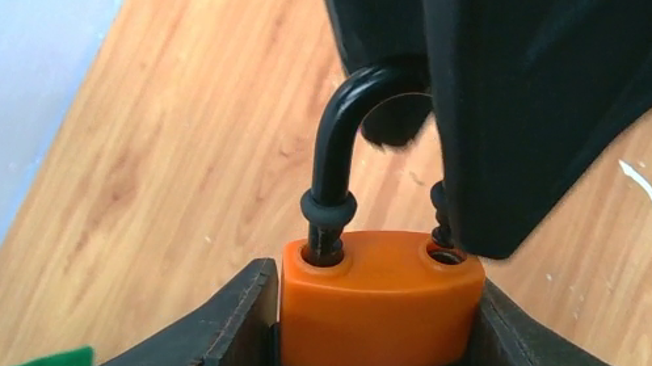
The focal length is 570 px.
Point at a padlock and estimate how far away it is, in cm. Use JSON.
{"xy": [382, 287], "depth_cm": 11.0}
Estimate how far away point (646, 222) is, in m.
0.309
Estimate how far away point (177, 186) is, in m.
0.503
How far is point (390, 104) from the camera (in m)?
0.112
